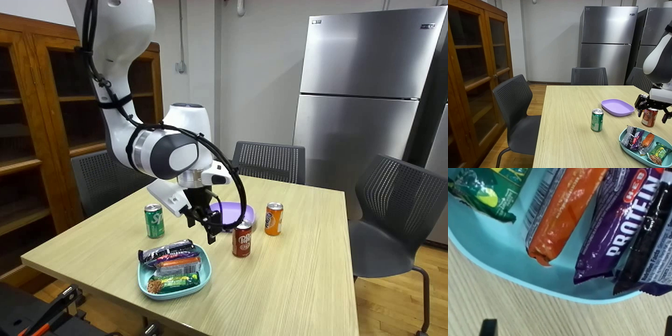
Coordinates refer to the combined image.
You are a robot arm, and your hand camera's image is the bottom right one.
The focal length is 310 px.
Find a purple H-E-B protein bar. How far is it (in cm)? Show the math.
Position in the image: (626, 217)
Edge pixels: (596, 202), (641, 222)
Apparent size = sqrt((641 - 596)**2 + (222 - 202)**2) = 49 px
Physical size ~ 3.3 cm
Distance from the camera = focal length * physical size / apparent size = 310 * 3.3 / 49 = 20.9 cm
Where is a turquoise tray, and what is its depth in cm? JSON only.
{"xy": [512, 251], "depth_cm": 24.5}
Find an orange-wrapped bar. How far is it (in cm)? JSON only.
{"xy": [573, 204], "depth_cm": 19.0}
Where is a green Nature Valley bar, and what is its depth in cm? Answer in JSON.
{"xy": [499, 183], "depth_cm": 19.7}
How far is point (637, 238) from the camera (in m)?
0.209
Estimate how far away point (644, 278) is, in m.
0.215
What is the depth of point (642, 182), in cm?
19.2
